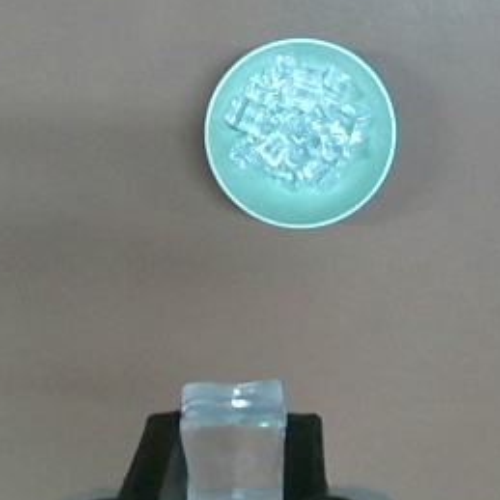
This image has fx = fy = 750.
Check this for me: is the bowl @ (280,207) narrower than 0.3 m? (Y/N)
Y.
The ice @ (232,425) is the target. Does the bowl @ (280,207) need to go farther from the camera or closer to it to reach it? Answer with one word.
Closer.
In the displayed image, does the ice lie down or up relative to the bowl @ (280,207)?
Down.
